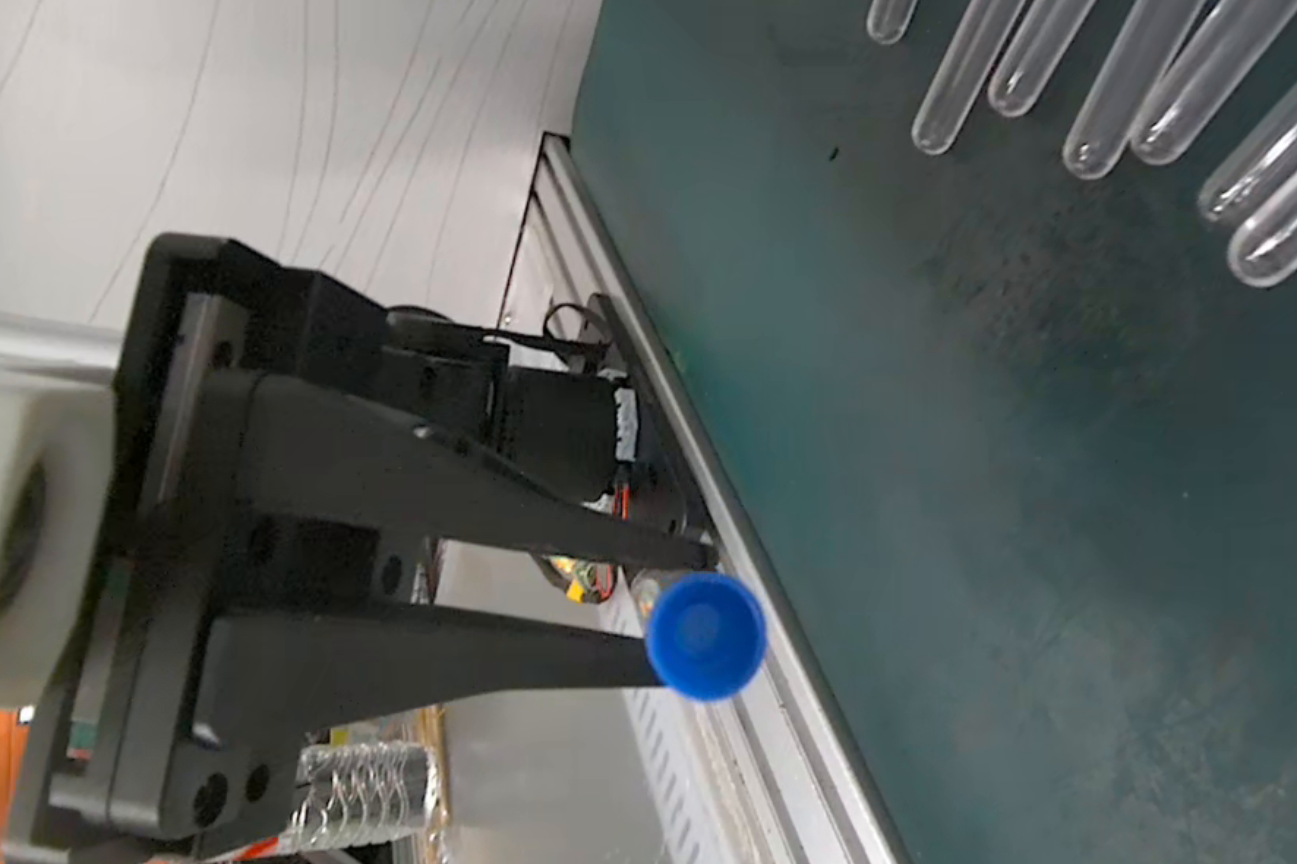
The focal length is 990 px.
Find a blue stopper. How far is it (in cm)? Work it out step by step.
Position in the image: (710, 620)
Edges: (653, 615), (762, 658)
Size in pixels = sqrt((762 - 653)^2 + (658 - 615)^2) = 117 px
Actual size ≈ 2.0 cm
Distance from the camera = focal length * actual size / size in pixels = 990 * 2.0 / 117 = 16.9 cm
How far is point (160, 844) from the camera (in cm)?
15.9
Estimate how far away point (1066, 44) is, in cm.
27.6
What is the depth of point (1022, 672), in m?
0.265
